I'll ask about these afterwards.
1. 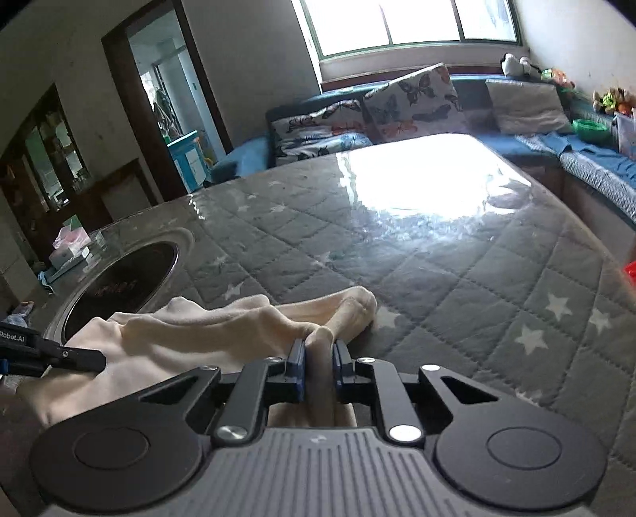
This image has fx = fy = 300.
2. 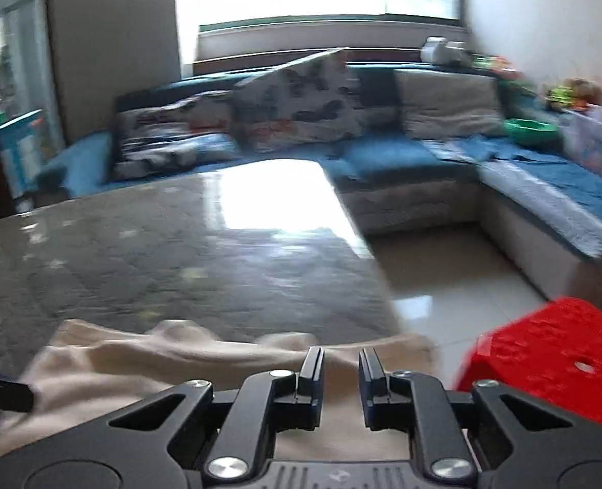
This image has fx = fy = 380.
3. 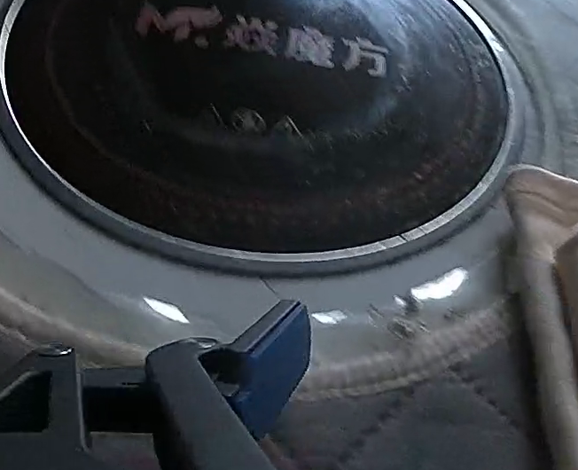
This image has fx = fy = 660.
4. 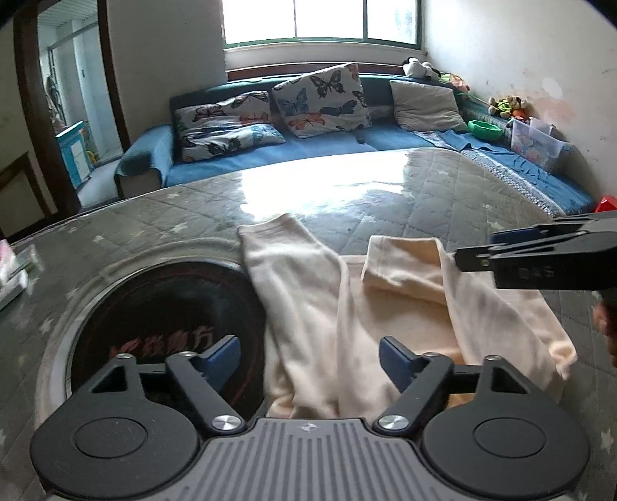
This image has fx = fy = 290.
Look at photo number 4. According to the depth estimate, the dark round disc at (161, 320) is 9.5 in from the camera.
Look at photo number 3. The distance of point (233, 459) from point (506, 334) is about 5.8 in.
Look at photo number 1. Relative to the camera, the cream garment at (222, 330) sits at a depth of 7.3 in.
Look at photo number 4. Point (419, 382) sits 3.1 in from the camera.
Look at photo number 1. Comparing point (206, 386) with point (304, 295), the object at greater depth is point (304, 295).
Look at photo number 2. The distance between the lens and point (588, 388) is 14.6 in.
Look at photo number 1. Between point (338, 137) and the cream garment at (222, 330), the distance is 65.7 in.
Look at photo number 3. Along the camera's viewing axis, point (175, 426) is 3.3 in out.
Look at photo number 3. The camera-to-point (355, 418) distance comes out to 6.9 in.
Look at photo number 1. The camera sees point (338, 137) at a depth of 62.9 in.
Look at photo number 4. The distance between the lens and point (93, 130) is 104.0 in.
